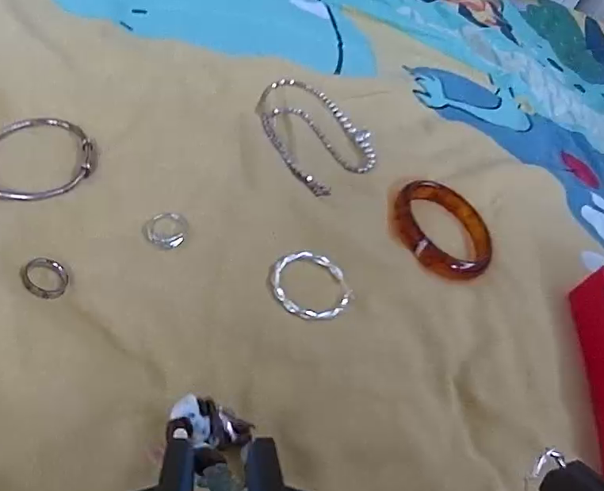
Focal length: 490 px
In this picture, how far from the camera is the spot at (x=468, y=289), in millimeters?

285 millimetres

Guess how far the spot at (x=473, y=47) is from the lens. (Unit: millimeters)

628 millimetres

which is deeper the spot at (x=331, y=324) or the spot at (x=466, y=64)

the spot at (x=466, y=64)

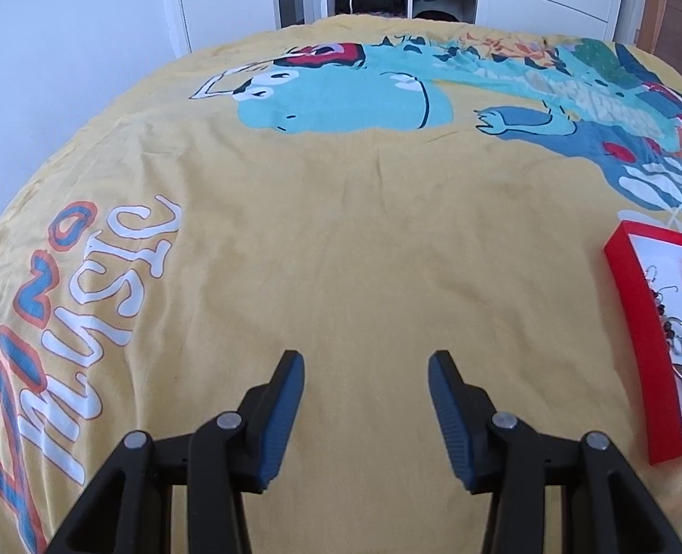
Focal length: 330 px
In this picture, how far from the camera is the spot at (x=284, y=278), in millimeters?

249 millimetres

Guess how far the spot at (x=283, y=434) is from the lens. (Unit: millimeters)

85 millimetres

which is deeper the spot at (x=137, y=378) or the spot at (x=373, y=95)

the spot at (x=373, y=95)

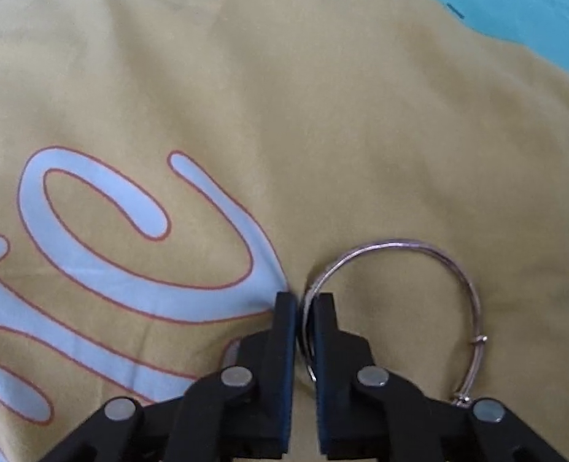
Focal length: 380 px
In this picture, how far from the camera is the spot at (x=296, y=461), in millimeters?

103 millimetres

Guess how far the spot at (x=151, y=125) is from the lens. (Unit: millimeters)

133 millimetres

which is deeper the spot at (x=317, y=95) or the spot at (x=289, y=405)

the spot at (x=317, y=95)

